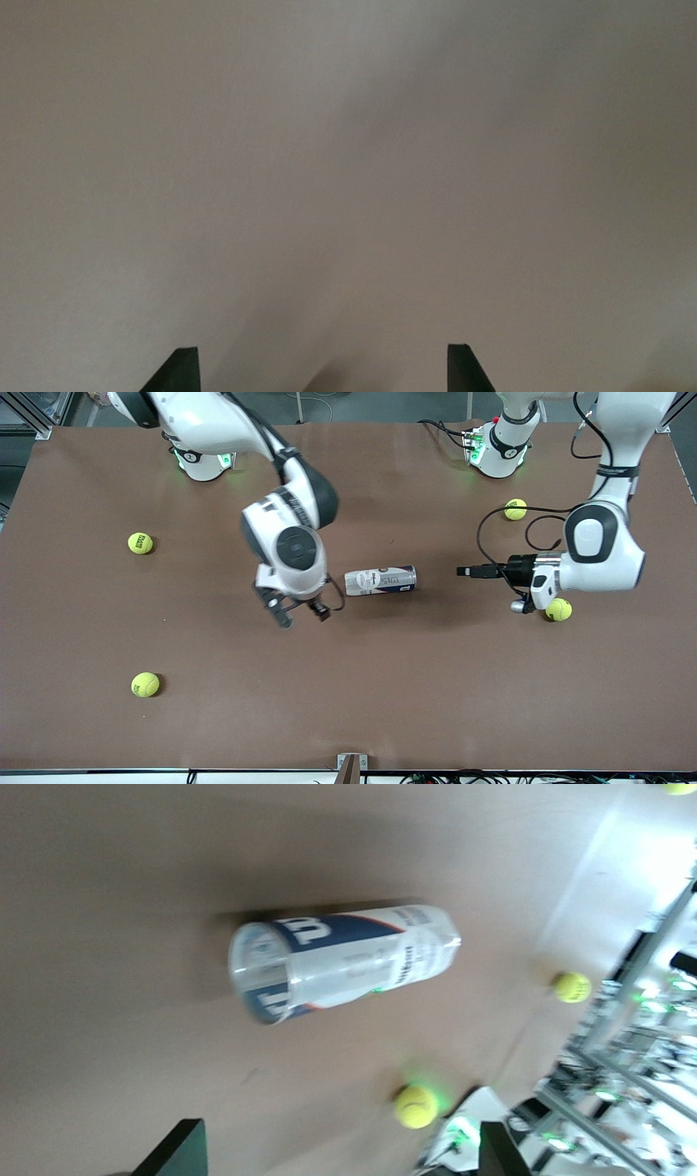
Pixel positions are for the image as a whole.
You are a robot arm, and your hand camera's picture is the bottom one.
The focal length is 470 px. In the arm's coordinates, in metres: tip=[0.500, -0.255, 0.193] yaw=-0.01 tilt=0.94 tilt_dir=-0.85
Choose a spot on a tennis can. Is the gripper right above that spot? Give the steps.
Tennis can: at (343, 960)
Going straight down, the gripper lands at: (124, 916)
Error right in the picture ≈ 0.115 m
Error up in the picture ≈ -0.068 m
Picture right, in the arm's axes = (cos(yaw), sin(yaw)) = (cos(-0.01), sin(-0.01)) = (1.000, -0.010)
Picture up, in the arm's axes = (-sin(yaw), cos(yaw)) = (0.010, 1.000)
Move = error right × picture right + error up × picture up = 0.115 × (1.000, -0.010) + (-0.068) × (0.010, 1.000) = (0.114, -0.069) m
New position = tip + move = (0.500, -0.255) + (0.114, -0.069) = (0.614, -0.324) m
Distance to move = √(0.114² + (-0.069)²) = 0.133 m
Lined up (within 0.02 m)? 0.133 ≥ 0.02, so no
